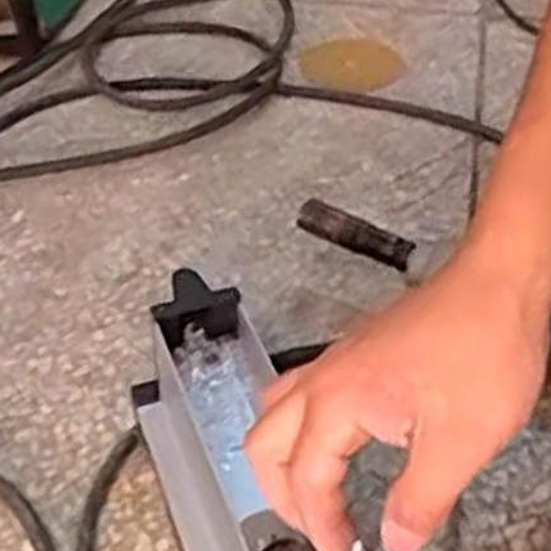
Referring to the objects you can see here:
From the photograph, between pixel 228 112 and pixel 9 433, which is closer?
pixel 9 433

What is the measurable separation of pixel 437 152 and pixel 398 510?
1.472 ft

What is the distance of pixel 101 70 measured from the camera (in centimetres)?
93.5

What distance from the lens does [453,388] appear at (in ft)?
1.293

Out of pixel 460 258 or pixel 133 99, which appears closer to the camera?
pixel 460 258

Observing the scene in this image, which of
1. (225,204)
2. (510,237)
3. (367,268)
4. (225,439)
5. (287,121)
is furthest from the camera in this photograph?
(287,121)

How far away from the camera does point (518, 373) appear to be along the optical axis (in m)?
0.392

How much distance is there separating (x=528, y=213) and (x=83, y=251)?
0.416 m

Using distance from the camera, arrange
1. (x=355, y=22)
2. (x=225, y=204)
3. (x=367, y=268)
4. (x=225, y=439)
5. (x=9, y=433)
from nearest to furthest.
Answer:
(x=225, y=439)
(x=9, y=433)
(x=367, y=268)
(x=225, y=204)
(x=355, y=22)

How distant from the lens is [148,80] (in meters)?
0.917

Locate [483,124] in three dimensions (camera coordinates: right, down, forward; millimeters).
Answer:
(175, -127, 850)

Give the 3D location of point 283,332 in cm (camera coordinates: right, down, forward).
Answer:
(0.6, 3.7, 67.4)

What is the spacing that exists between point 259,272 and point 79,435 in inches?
6.85

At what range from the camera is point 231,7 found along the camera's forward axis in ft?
3.342

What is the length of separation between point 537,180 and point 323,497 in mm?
157

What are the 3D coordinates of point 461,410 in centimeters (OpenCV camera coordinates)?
(7.2, 5.2, 39.5)

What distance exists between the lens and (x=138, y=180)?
2.628ft

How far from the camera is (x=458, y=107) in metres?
0.871

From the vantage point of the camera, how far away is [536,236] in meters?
0.401

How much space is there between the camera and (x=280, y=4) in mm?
1017

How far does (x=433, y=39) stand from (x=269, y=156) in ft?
0.804

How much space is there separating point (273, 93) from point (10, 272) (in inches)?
10.98

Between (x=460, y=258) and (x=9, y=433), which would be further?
(x=9, y=433)
